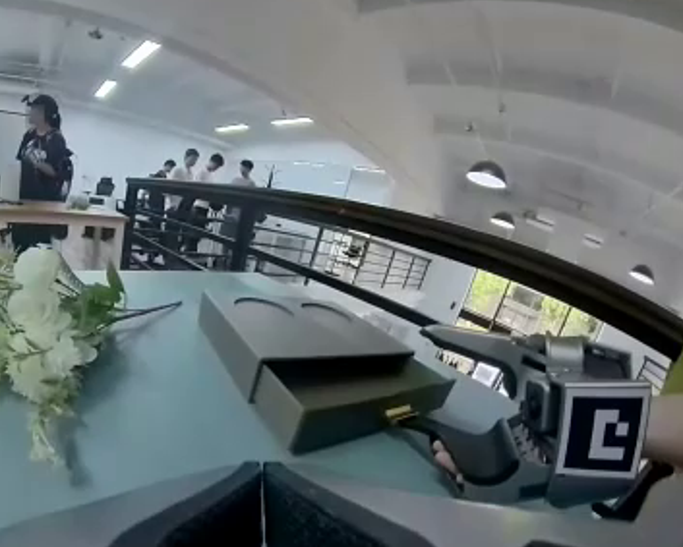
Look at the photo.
**Question:** Say how far point x=146, y=453 is from point x=490, y=115.
a) 8.86 m
b) 5.38 m
**Answer:** b) 5.38 m

**Question:** Estimate depth: point x=267, y=84.
a) 2.50 m
b) 1.05 m
c) 3.88 m
d) 1.62 m
**Answer:** a) 2.50 m

**Question:** What's the distance from my viewpoint to point x=490, y=115?
a) 6.61 m
b) 4.26 m
**Answer:** b) 4.26 m

**Question:** Which is farther out, point x=296, y=169 or point x=295, y=403?
a) point x=296, y=169
b) point x=295, y=403
**Answer:** a) point x=296, y=169

